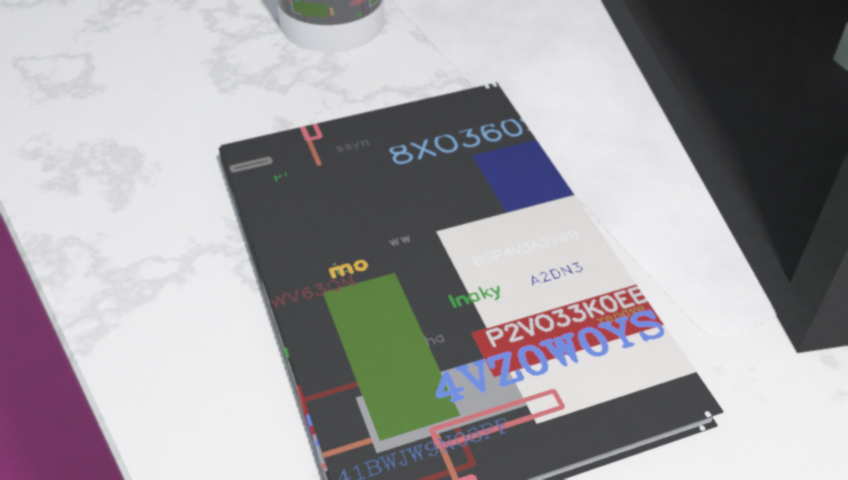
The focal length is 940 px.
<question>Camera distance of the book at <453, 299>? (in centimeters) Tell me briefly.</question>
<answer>About 33.1 centimeters from the camera.</answer>
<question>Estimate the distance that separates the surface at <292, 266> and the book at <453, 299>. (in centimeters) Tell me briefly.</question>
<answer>Roughly 6.0 centimeters in a straight line.</answer>
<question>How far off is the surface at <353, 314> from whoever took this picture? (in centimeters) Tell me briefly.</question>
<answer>Its depth is about 32.6 centimeters.</answer>
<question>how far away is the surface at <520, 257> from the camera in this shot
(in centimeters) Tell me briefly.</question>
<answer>About 34.5 centimeters.</answer>
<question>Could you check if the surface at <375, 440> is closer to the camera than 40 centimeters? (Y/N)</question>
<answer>Y</answer>
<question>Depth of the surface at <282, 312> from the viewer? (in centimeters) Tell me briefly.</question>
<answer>Approximately 32.7 centimeters.</answer>
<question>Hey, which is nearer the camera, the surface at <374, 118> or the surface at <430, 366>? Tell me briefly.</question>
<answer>It's the surface at <430, 366>.</answer>
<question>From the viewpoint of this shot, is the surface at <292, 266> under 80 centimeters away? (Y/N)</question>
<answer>Y</answer>
